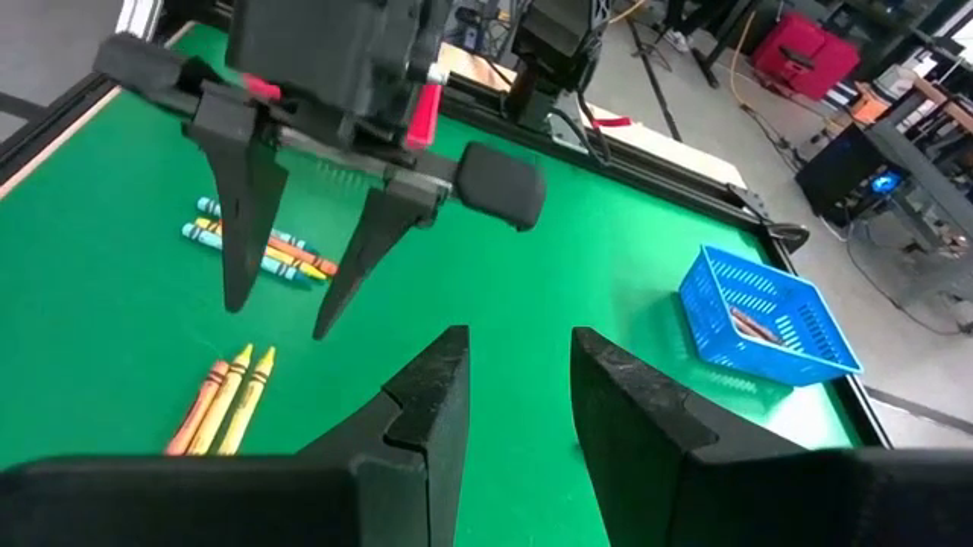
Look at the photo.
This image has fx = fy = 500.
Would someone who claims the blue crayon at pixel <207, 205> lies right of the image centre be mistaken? Yes
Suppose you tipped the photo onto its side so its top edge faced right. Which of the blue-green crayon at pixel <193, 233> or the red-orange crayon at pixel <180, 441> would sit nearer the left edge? The red-orange crayon
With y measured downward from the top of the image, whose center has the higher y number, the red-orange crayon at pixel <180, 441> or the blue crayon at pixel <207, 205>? The red-orange crayon
